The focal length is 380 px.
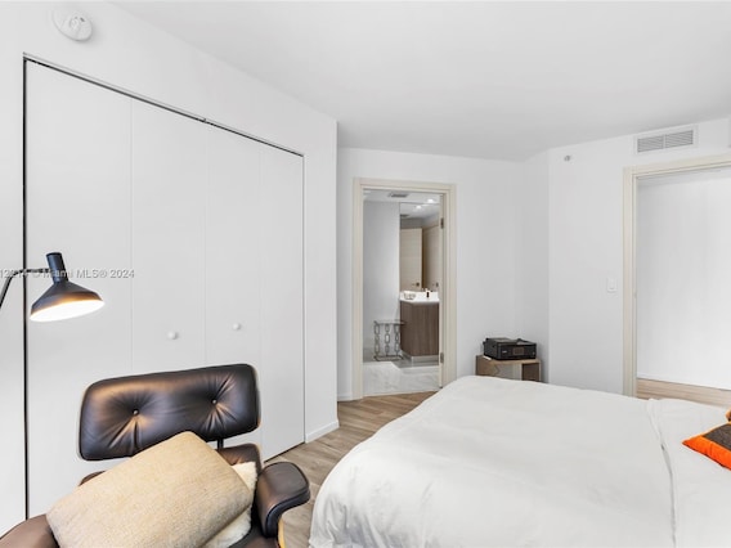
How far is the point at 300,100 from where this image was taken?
2866 mm

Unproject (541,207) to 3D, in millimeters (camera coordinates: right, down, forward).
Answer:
(1871, -705, 3975)

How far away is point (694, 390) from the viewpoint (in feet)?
13.2

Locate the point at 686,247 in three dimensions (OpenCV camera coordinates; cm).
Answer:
(372, -31, 426)

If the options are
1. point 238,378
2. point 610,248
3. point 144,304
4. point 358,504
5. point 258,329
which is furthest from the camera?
point 610,248

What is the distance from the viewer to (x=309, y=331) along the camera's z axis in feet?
9.85

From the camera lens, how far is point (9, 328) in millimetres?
1565

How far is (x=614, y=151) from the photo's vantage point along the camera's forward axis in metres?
3.44

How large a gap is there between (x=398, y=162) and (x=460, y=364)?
228cm

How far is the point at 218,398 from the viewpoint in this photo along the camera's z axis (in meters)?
1.66

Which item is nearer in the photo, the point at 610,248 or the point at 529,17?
the point at 529,17

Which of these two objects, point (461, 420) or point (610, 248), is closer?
point (461, 420)

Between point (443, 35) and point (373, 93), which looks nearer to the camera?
point (443, 35)

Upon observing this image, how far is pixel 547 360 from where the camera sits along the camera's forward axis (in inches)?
150

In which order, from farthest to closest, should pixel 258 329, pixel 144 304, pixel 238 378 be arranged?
pixel 258 329, pixel 144 304, pixel 238 378

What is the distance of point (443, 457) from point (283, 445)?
1.67 m

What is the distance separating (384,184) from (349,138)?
1.98 feet

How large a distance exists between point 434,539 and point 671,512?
0.72 m

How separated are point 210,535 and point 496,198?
4076 millimetres

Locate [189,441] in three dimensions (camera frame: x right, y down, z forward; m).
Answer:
(-0.61, 0.59, 1.37)

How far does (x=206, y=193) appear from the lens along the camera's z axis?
2275mm

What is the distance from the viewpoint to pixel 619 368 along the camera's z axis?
11.2 feet

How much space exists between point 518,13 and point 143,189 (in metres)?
2.05
